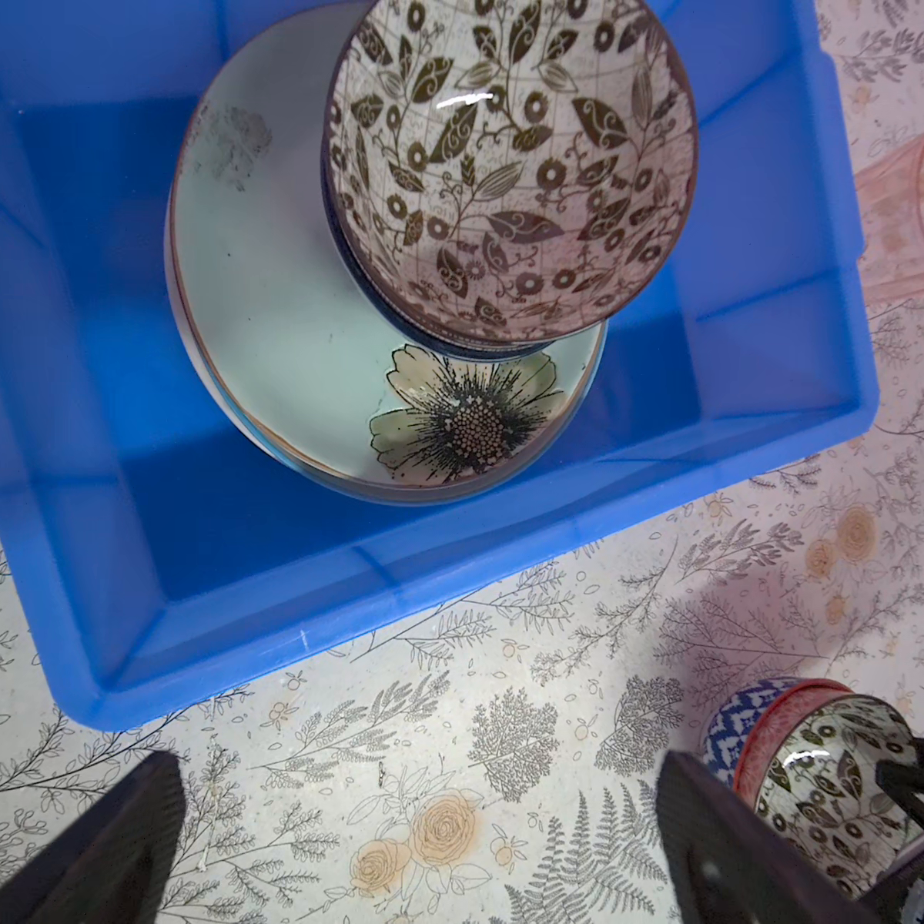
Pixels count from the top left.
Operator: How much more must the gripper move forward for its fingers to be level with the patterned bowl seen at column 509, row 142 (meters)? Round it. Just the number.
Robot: 0.18
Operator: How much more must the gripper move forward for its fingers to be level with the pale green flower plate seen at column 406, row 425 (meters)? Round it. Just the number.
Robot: 0.17
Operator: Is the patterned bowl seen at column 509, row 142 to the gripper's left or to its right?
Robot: right
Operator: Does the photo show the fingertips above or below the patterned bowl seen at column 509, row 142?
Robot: below
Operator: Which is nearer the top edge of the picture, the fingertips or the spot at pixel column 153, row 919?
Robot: the fingertips
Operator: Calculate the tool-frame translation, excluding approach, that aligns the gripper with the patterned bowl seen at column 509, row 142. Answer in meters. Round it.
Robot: 0.04 right, 0.11 up
